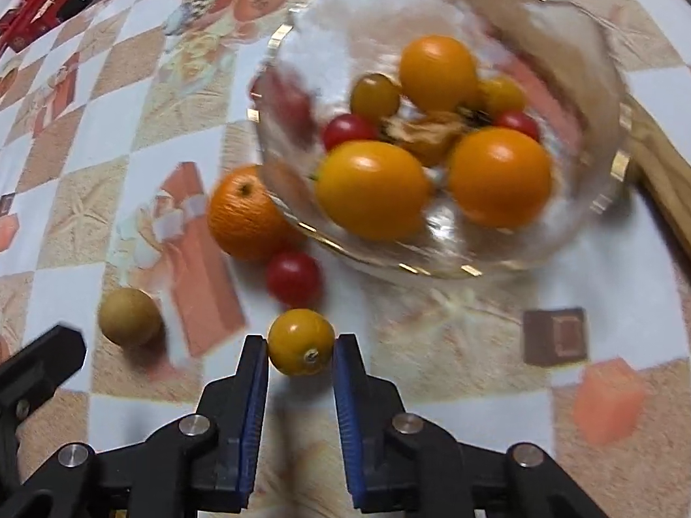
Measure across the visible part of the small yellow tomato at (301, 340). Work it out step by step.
Physical size ≈ 2.2 cm
Edge pixels: (301, 309), (301, 376)
Size in pixels = 376 - 309 = 67 px
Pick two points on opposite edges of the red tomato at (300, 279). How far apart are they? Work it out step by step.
Physical size ≈ 2.0 cm
Edge pixels: (265, 279), (323, 280)
Size in pixels = √((323 - 265)² + (280 - 279)²) = 58 px
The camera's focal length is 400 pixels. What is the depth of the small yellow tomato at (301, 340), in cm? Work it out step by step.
Distance = focal length × physical size / size in pixels = 400 × 2.2 / 67 = 13.1 cm
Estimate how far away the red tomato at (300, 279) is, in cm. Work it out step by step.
Distance = focal length × physical size / size in pixels = 400 × 2.0 / 58 = 13.8 cm
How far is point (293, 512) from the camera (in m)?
0.12
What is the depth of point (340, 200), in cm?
12.4
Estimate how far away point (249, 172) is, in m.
0.14
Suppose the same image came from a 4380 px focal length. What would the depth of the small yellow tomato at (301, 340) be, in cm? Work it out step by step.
Distance = focal length × physical size / size in pixels = 4380 × 2.2 / 67 = 143.8 cm
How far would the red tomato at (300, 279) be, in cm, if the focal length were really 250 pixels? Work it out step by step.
Distance = focal length × physical size / size in pixels = 250 × 2.0 / 58 = 8.6 cm
